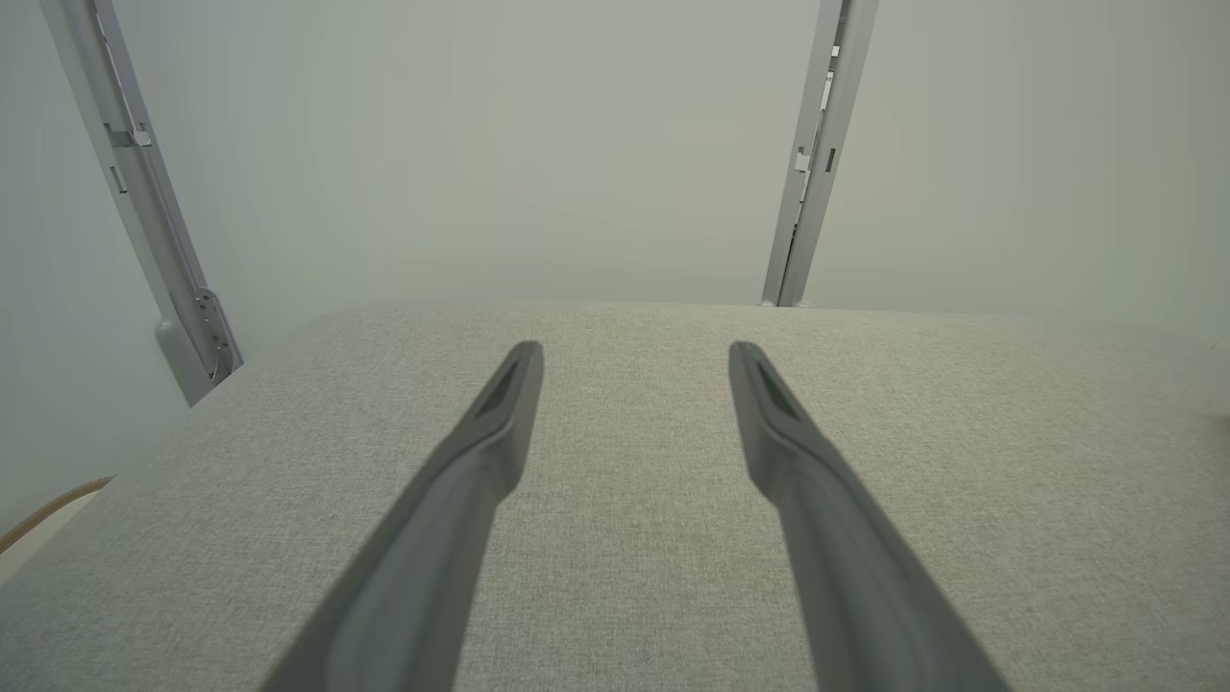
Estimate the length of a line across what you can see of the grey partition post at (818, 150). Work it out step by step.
Real size ~ 7.7 cm
Edges: (792, 145), (840, 155)
Size in the image = sqrt((840 - 792)**2 + (155 - 145)**2) = 49 px
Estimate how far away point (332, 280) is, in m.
0.802
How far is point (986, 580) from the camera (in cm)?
23.2
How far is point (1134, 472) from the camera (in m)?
0.296
